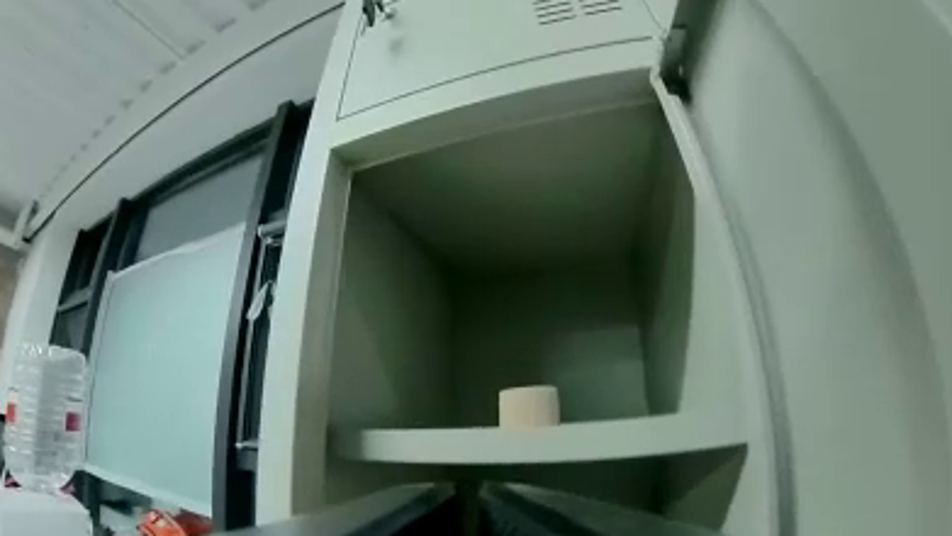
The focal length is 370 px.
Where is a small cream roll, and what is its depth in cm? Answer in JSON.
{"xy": [527, 403], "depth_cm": 23.6}
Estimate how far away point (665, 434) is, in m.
0.190
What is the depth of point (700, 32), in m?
0.149
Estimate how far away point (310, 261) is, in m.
0.238
